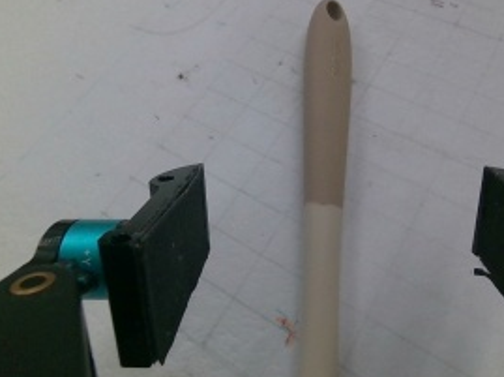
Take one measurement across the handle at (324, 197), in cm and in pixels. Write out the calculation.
True span ~ 1.7 cm
Edges: (304, 197), (343, 198)
Span in pixels = sqrt((343 - 304)**2 + (198 - 197)**2) = 39 px
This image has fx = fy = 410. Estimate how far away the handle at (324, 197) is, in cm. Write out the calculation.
Distance = focal length * true span / span in pixels = 410 * 1.7 / 39 = 17.9 cm
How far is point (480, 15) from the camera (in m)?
0.221
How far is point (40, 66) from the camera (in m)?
0.224
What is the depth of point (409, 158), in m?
0.182
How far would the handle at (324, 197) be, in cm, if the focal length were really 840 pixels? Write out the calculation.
Distance = focal length * true span / span in pixels = 840 * 1.7 / 39 = 36.6 cm
